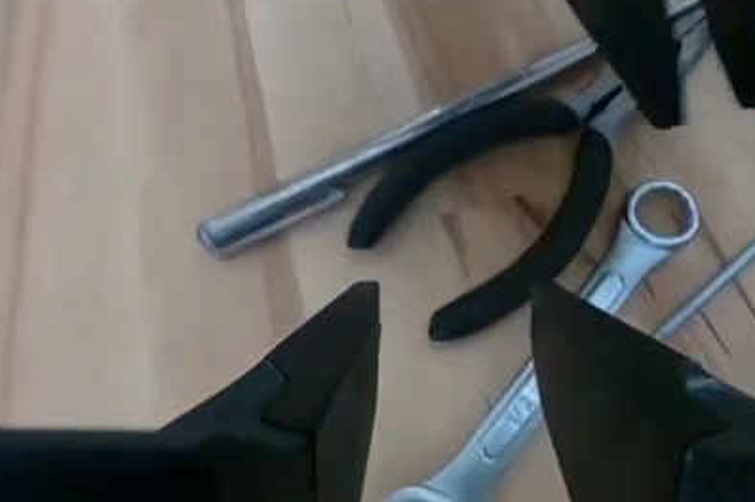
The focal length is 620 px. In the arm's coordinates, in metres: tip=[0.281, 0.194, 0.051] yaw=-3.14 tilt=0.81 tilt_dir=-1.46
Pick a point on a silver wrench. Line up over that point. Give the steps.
Silver wrench: at (508, 424)
Spot straight below the gripper: (468, 364)
Error right in the image ≈ 0.010 m
Error up in the image ≈ -0.016 m
Image right, in the arm's axes = (cos(yaw), sin(yaw)) = (cos(-3.14), sin(-3.14)) = (-1.000, -0.002)
Image up, in the arm's axes = (-sin(yaw), cos(yaw)) = (0.002, -1.000)
Move = error right * image right + error up * image up = 0.010 * (-1.000, -0.002) + (-0.016) * (0.002, -1.000) = (-0.010, 0.016) m
New position = tip + move = (0.281, 0.194) + (-0.010, 0.016) = (0.271, 0.210) m
Distance to move = sqrt((-0.010)^2 + 0.016^2) = 0.019 m
Lined up to begin with (within 0.02 m)? 0.019 < 0.02, so yes
